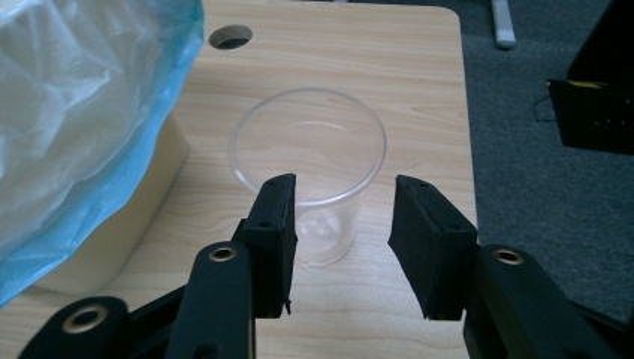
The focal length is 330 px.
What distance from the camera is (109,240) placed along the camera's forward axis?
19.9 cm

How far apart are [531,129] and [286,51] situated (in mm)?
1049

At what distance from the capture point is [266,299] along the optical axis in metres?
0.077

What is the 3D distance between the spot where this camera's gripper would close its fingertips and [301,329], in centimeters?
11.4

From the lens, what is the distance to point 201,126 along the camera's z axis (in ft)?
0.951

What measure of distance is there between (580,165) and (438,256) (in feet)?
3.956

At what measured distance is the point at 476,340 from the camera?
67mm

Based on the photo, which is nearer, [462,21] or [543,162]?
[543,162]

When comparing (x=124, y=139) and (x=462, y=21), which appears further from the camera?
(x=462, y=21)

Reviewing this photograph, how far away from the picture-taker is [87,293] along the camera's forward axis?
0.680 feet

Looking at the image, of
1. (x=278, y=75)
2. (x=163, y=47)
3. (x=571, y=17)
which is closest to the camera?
(x=163, y=47)

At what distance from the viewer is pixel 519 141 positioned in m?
1.051

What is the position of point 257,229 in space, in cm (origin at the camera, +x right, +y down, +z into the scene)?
(-1.3, 1.1, 7.3)

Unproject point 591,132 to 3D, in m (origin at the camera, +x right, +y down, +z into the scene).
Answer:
(0.895, -0.152, 1.050)

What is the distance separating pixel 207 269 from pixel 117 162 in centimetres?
13.6

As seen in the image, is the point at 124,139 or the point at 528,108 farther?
the point at 528,108

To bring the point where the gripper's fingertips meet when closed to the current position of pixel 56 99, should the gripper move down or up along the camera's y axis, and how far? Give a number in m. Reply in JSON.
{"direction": "up", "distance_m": 0.040}

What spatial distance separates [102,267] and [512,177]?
3.487 feet

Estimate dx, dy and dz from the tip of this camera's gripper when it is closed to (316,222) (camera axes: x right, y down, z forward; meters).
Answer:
(-0.009, 0.024, 0.116)

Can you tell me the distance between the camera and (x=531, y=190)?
0.947 meters

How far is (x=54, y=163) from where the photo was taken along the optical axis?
13.8 cm

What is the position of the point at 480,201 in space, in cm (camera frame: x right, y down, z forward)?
(47.5, 6.4, 93.7)

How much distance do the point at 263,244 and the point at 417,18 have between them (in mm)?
373

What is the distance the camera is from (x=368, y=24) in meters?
0.363

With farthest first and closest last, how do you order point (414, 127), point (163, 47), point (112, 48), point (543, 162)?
1. point (543, 162)
2. point (414, 127)
3. point (163, 47)
4. point (112, 48)

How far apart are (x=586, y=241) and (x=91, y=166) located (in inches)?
43.16

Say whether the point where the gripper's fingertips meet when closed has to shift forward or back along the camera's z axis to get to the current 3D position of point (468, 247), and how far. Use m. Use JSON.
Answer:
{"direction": "back", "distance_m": 0.041}
